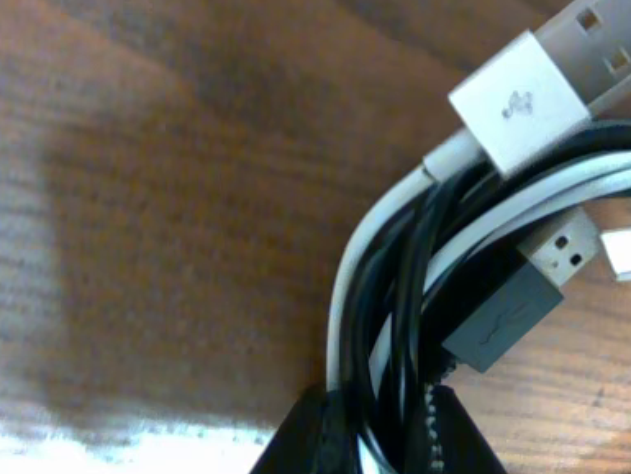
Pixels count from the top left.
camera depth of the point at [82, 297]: 8.5 cm
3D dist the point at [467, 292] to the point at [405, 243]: 1.5 cm
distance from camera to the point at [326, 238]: 8.9 cm
